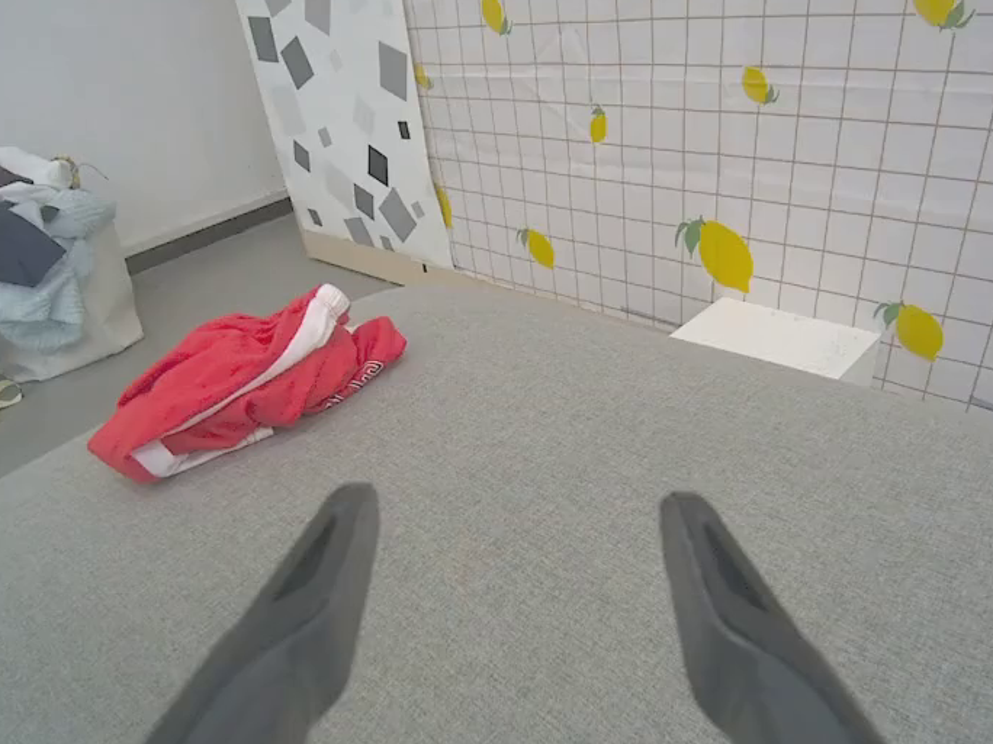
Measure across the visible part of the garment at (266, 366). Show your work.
Real size: about 19.3 cm
Edges: (89, 444), (379, 318)
Size in pixels = sqrt((379 - 89)^2 + (444 - 318)^2) = 316 px
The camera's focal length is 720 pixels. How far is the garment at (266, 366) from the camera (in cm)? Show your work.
Distance = focal length * real size / size in pixels = 720 * 19.3 / 316 = 44.0 cm
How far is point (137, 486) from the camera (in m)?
0.425
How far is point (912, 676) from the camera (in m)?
0.248
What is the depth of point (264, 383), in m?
0.415
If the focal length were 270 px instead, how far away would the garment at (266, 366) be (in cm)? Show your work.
Distance = focal length * real size / size in pixels = 270 * 19.3 / 316 = 16.5 cm
